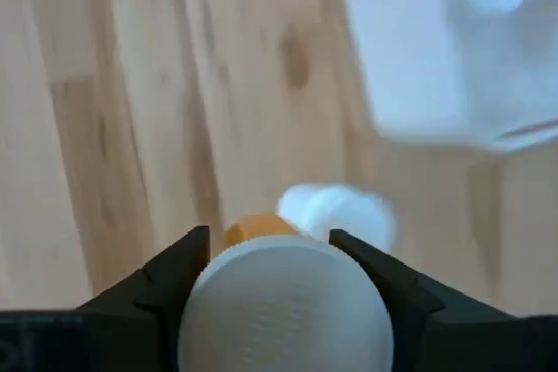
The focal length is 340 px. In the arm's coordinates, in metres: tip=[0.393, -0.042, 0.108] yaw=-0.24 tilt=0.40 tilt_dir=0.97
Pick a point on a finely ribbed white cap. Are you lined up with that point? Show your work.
Finely ribbed white cap: at (285, 305)
Spot straight below the gripper: (275, 247)
Offset right in the image ≈ -0.008 m (as if seen from straight overhead; perspective puts the point's pixel right of the landing spot)
Offset up in the image ≈ -0.005 m
Image right, in the arm's axes = (cos(yaw), sin(yaw)) = (cos(-0.24), sin(-0.24)) = (0.971, -0.238)
Image up, in the arm's axes = (-sin(yaw), cos(yaw)) = (0.238, 0.971)
Move = offset right × image right + offset up × image up = -0.008 × (0.971, -0.238) + (-0.005) × (0.238, 0.971) = (-0.009, -0.003) m
New position = tip + move = (0.393, -0.042) + (-0.009, -0.003) = (0.384, -0.045) m
Length of the move = √((-0.009)² + (-0.003)²) = 0.009 m
Lined up (within 0.02 m)? 0.009 < 0.02, so yes
